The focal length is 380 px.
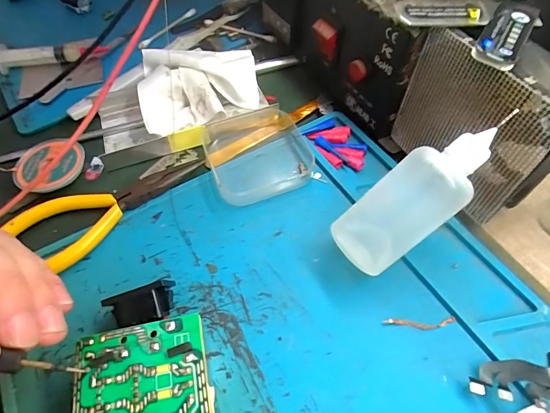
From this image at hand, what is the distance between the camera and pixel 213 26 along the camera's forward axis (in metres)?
0.33

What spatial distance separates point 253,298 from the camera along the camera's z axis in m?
0.20

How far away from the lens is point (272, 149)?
0.851 ft

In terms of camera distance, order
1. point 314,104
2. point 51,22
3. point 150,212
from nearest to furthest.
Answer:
point 150,212, point 314,104, point 51,22

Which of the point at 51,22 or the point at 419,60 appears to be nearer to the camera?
the point at 419,60

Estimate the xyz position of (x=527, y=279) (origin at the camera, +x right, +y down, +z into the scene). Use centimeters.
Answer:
(13.4, 3.9, 21.0)

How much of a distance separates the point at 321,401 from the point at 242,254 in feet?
0.28

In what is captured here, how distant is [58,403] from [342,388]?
0.438ft

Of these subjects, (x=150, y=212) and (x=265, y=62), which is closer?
(x=150, y=212)

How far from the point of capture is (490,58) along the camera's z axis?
0.16m

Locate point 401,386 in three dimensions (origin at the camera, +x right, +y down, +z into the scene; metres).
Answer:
(0.058, 0.083, 0.180)

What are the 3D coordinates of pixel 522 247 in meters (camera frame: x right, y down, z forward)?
(0.139, 0.023, 0.222)

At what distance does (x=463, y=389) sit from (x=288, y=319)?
3.32 inches

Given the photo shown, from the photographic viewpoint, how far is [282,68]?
31.2 centimetres

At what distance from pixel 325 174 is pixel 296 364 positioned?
11.6cm

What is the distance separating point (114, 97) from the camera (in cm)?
28.5

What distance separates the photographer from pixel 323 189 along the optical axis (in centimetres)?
24.3

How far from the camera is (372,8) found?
0.20 m

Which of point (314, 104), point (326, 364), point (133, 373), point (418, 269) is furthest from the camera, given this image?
point (314, 104)

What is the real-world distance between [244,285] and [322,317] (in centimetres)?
4.5

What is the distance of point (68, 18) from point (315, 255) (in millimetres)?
369

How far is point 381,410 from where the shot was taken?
6.84 inches
